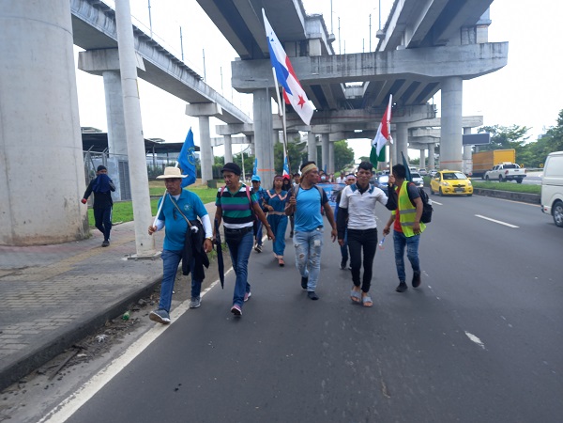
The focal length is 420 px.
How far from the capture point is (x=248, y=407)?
2967 millimetres

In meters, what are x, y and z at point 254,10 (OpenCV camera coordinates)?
(-1.28, -9.59, 20.19)

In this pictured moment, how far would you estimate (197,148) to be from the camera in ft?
134

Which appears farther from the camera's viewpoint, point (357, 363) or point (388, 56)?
point (388, 56)

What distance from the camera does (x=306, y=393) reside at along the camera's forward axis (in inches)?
123

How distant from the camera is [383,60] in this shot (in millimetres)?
26719

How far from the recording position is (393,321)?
456cm

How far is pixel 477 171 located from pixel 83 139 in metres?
40.3

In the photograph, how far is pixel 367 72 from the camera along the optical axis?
88.0 ft

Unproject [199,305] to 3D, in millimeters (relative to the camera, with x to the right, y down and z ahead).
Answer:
(-1028, 1180, 5281)

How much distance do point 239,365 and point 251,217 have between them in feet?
6.24

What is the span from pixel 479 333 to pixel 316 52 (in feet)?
84.3

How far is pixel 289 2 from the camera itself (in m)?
20.5

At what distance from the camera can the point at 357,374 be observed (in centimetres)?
339

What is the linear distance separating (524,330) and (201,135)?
39.7 meters

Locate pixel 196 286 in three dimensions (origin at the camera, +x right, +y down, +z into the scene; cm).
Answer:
(-106, 93, 524)

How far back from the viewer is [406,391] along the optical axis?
3129mm

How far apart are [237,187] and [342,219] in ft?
4.61

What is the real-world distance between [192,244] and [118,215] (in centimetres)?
1157

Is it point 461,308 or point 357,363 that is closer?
point 357,363

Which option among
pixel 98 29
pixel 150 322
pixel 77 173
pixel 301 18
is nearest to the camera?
pixel 150 322

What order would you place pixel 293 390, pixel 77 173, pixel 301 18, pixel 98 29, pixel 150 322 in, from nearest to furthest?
pixel 293 390 < pixel 150 322 < pixel 77 173 < pixel 98 29 < pixel 301 18

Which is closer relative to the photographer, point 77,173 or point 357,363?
point 357,363
